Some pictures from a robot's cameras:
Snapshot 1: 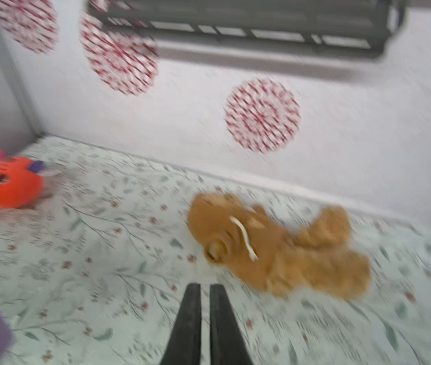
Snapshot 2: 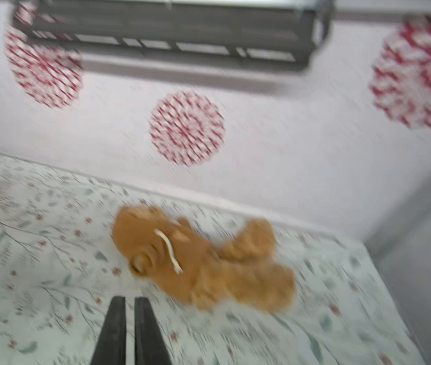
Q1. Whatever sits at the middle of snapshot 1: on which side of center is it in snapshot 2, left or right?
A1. left

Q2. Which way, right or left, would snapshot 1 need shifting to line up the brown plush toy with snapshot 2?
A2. left

